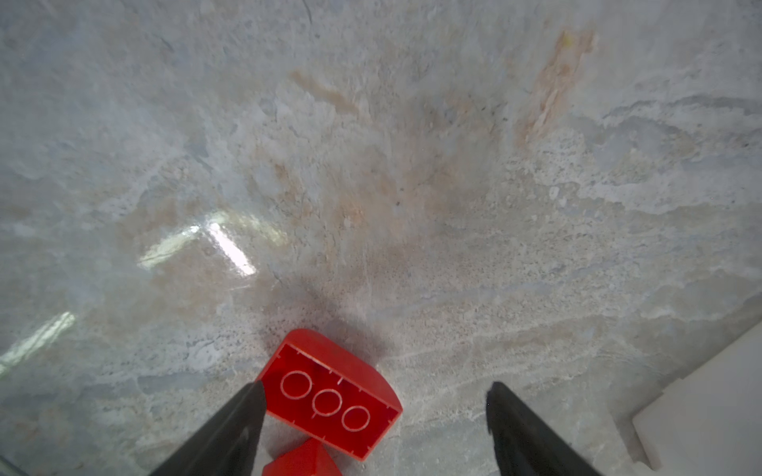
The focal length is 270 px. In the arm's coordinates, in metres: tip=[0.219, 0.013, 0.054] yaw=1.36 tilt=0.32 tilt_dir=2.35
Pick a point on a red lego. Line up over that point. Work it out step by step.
Red lego: pixel (326, 392)
Going straight down, the gripper lands at: (361, 328)
Offset right in the image ≈ -0.019 m
Offset up in the image ≈ -0.017 m
Image right, in the arm's axes = (cos(yaw), sin(yaw)) = (cos(1.36), sin(1.36)) = (0.209, 0.978)
Image up, in the arm's axes = (-sin(yaw), cos(yaw)) = (-0.978, 0.209)
Move = offset right · image right + offset up · image up = -0.019 · (0.209, 0.978) + (-0.017) · (-0.978, 0.209) = (0.013, -0.022) m
Target = tip + move = (0.219, 0.013) + (0.013, -0.022) = (0.232, -0.009) m
Length of the move = √(0.013² + (-0.022)²) = 0.026 m
Lined up before moving (within 0.02 m)? 0.026 ≥ 0.02, so no
